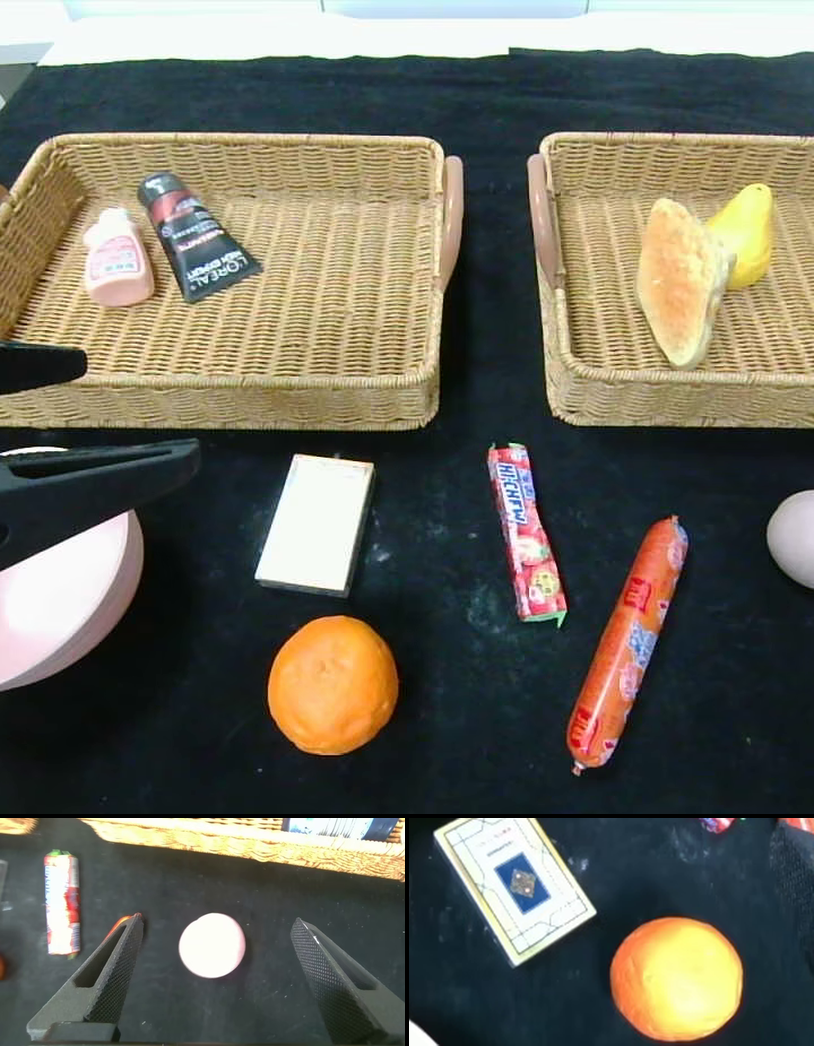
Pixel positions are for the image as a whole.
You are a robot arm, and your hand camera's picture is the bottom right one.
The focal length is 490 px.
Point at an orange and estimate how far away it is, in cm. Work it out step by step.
Pixel: (679, 980)
Edges: (610, 979), (743, 979)
Apparent size = 743 - 610 = 133 px
True size: about 7.2 cm
Distance = focal length * true size / apparent size = 490 * 7.2 / 133 = 26.5 cm
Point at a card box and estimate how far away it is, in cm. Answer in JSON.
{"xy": [515, 875], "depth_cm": 29.9}
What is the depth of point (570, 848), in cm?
32.8
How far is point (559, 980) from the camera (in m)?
0.303
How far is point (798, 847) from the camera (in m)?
0.107
